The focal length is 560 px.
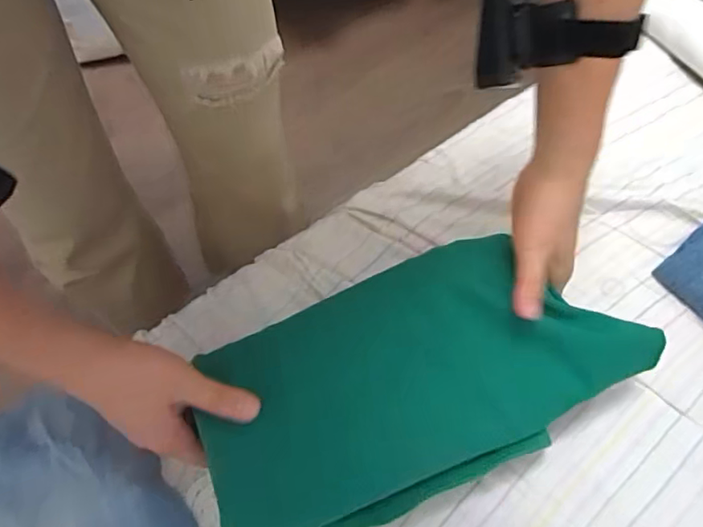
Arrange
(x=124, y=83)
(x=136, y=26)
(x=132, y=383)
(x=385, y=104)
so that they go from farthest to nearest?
(x=385, y=104) > (x=124, y=83) > (x=136, y=26) > (x=132, y=383)

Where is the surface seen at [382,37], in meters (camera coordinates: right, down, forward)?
(0.078, -0.549, 1.418)

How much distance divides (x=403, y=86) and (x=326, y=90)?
0.642 feet

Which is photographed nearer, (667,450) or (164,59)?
(667,450)

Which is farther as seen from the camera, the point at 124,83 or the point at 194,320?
the point at 124,83

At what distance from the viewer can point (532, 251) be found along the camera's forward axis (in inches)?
14.90

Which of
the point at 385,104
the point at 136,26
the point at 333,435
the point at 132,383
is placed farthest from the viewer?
the point at 385,104

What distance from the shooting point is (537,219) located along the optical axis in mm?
380

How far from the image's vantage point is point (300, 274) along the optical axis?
50.8 cm

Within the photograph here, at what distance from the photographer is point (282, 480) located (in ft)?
1.211

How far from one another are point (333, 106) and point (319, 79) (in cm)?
7.2

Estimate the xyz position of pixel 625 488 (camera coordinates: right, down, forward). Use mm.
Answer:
(207, 170, 400)

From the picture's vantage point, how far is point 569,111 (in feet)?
1.206

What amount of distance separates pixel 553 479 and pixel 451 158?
327mm

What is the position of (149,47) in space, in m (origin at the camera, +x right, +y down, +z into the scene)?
(-0.182, -0.194, 0.540)

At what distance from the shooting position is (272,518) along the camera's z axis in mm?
356

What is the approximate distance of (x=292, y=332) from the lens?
1.424ft

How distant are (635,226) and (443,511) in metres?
0.320

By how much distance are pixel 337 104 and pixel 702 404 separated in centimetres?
106.8

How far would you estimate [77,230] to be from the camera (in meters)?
0.628

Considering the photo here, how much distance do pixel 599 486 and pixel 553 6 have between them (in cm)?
33.6

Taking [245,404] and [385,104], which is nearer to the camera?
[245,404]

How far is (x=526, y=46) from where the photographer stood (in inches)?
14.84
